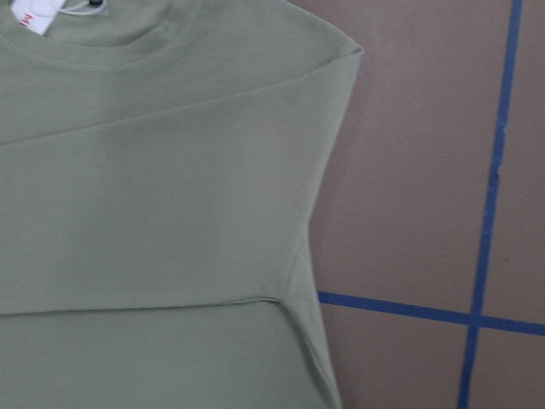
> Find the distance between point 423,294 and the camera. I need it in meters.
I'd estimate 0.347 meters.
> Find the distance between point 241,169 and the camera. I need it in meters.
I'd estimate 0.350 meters.
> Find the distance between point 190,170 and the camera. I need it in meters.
I'd estimate 0.348 meters.
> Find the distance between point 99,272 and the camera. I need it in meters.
I'd estimate 0.339 meters.
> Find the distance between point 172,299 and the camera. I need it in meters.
I'd estimate 0.338 meters.
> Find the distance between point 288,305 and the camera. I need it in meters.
I'd estimate 0.333 meters.
